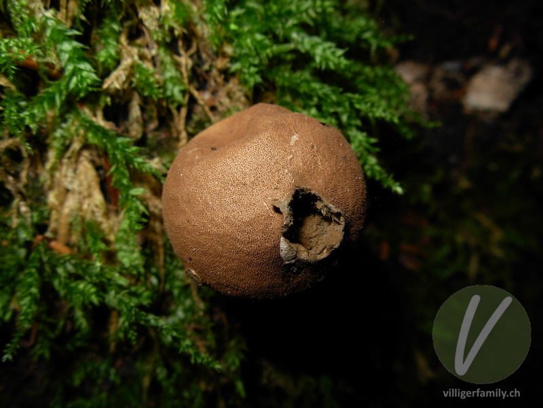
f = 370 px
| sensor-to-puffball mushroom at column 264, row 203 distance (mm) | 48 |
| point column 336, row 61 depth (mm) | 71 |
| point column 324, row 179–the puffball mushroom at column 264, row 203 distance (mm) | 9 |
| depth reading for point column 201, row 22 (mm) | 70 |
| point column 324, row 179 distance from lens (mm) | 51 |
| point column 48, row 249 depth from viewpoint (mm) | 71 |
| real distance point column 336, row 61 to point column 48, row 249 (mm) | 66 |
